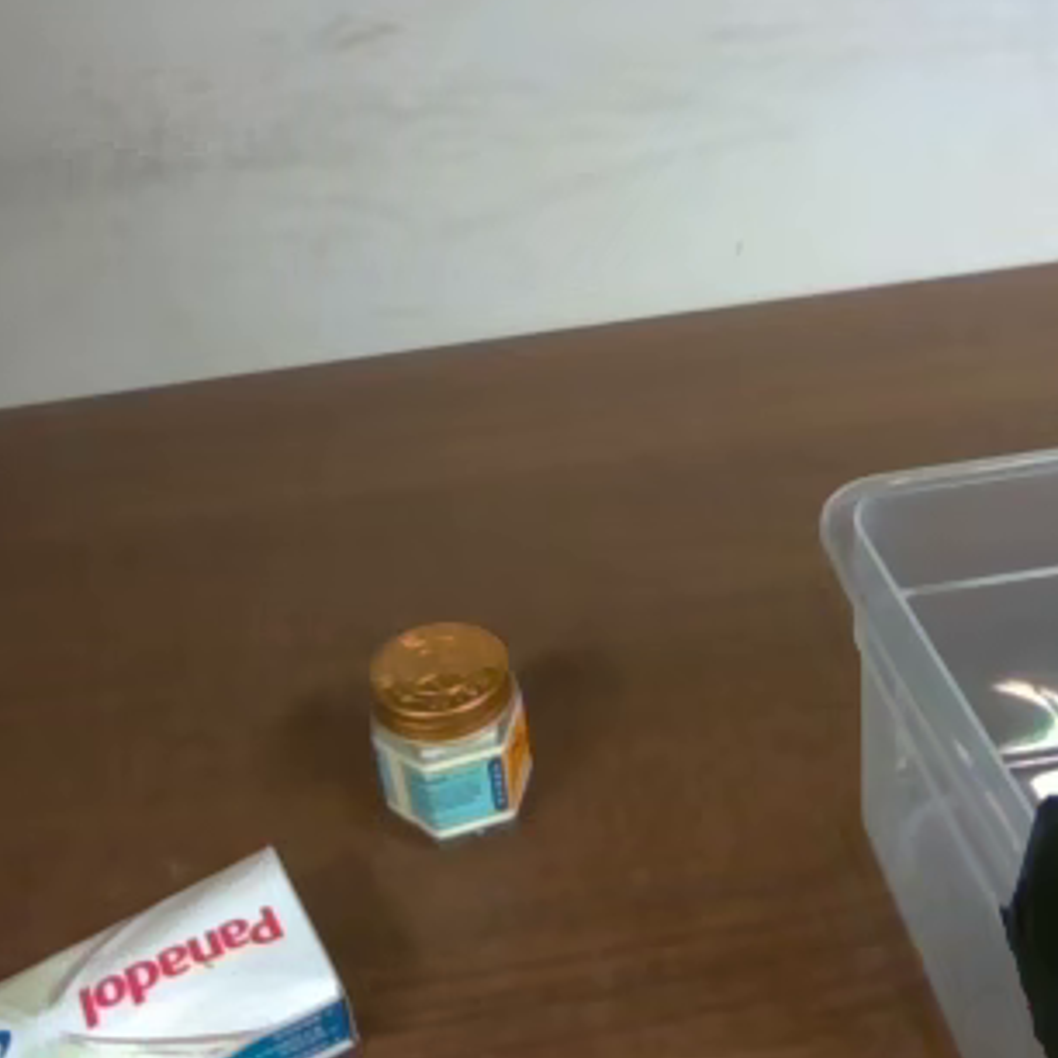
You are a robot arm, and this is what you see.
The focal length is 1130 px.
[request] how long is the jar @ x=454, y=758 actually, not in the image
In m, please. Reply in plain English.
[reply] The actual length of the jar @ x=454, y=758 is close to 0.06 metres.
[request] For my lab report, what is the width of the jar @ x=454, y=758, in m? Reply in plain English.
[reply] The width across the jar @ x=454, y=758 works out to 0.04 metres.
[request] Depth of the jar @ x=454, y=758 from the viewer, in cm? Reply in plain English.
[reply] The range from the camera to the jar @ x=454, y=758 is 31 centimetres.
